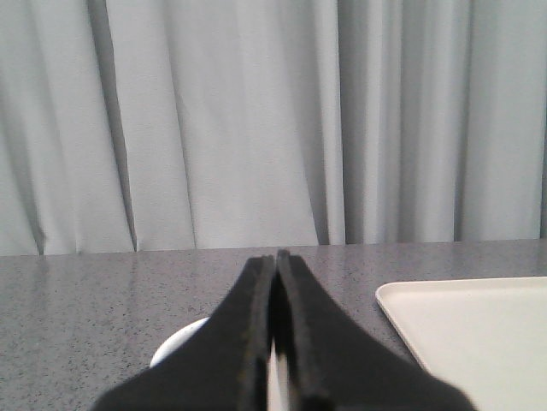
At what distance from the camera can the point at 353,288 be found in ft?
1.57

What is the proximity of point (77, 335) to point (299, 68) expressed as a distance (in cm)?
45.3

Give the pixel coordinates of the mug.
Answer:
(180, 341)

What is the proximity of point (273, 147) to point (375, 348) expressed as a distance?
55.4cm

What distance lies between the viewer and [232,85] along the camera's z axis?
61.1 cm

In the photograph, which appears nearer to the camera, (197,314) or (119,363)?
(119,363)

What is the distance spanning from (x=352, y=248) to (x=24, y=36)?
1.818 ft

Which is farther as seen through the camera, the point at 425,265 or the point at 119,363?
the point at 425,265

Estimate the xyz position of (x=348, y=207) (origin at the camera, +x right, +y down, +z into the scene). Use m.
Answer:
(0.120, 0.034, 0.680)

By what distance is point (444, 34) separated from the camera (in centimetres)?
61.3

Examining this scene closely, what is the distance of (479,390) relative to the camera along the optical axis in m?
0.29

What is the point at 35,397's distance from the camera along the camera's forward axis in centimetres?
29.9

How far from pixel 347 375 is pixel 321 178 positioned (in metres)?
0.60

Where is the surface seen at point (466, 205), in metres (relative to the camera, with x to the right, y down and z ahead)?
(0.317, 0.031, 0.697)

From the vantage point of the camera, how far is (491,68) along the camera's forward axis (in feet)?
2.13

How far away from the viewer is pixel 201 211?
25.50 inches

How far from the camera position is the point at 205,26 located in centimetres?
61.3

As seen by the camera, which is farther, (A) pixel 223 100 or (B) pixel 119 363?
(A) pixel 223 100
